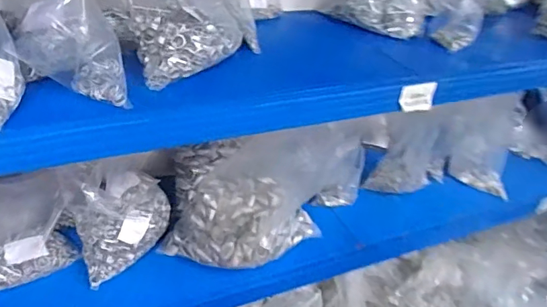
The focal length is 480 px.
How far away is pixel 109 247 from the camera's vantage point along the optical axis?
0.974 m

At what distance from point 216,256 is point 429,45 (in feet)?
2.278

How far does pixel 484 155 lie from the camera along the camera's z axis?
60.11 inches

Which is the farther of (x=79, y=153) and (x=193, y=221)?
(x=193, y=221)

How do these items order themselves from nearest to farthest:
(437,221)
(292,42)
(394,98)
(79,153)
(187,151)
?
(79,153), (394,98), (292,42), (187,151), (437,221)

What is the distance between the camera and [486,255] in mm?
1665

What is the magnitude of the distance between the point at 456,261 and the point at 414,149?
48.5cm

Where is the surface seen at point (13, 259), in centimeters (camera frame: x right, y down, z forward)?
(-52.0, 21.2, 93.7)

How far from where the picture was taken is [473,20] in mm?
1158

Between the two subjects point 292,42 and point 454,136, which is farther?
point 454,136

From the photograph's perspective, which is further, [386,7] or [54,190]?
[386,7]

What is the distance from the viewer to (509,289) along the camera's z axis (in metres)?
1.696

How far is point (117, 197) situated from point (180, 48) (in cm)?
38.1

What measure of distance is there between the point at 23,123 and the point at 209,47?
315mm

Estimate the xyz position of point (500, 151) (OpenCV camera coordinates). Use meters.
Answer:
(0.707, -0.010, 1.579)

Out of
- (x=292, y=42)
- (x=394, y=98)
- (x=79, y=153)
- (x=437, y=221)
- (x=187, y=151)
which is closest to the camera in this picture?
(x=79, y=153)

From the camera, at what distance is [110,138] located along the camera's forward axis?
680mm

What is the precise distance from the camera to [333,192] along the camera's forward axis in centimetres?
132.3

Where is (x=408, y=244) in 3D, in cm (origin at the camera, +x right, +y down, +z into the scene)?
(37.9, 25.7, 141.8)

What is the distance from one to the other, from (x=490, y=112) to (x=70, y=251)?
130.8cm

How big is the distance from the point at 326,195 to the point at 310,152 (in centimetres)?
24.5

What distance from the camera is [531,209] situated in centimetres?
153.7

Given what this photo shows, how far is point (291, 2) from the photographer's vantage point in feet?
3.776
